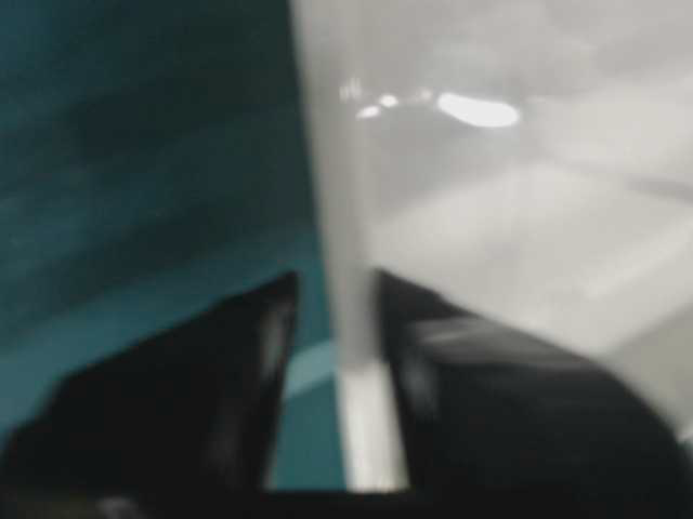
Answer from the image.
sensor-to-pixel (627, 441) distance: 9.1 centimeters
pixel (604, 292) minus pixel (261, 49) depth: 9.5 centimeters
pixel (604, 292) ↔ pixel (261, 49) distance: 15.6 centimeters
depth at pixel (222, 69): 14.4 centimeters
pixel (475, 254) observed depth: 20.1 centimeters
